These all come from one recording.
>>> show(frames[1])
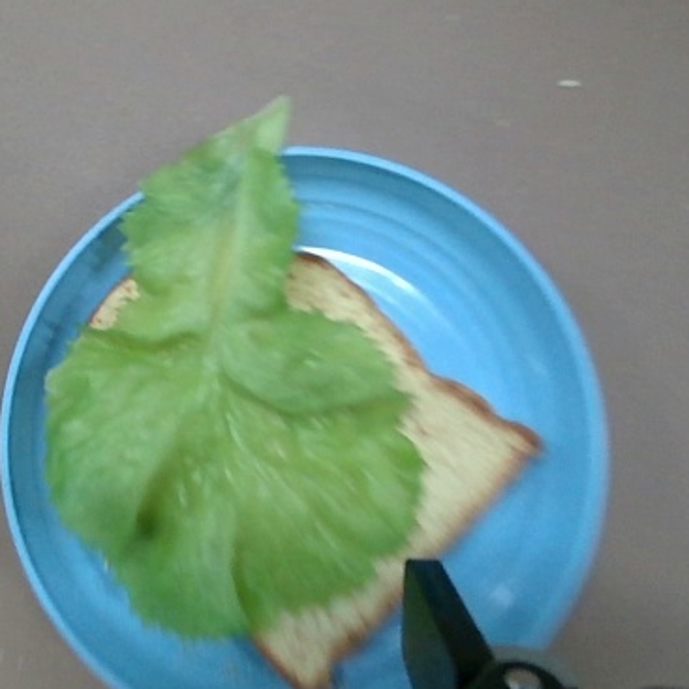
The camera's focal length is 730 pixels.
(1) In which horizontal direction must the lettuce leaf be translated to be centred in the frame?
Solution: Right
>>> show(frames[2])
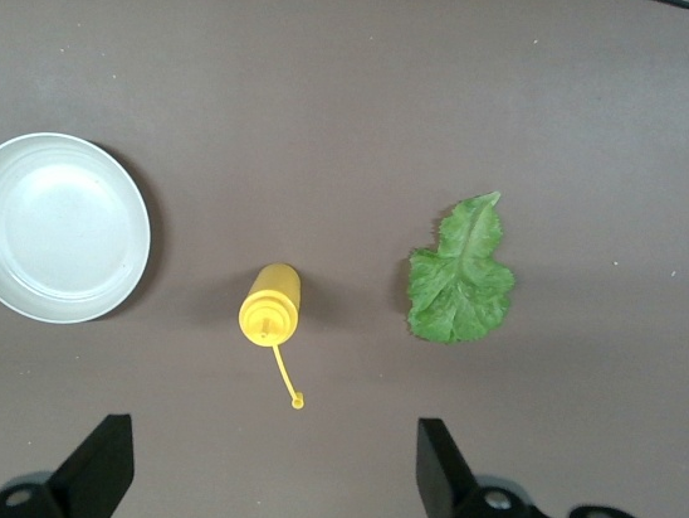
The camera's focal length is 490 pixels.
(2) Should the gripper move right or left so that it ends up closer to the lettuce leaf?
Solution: Right
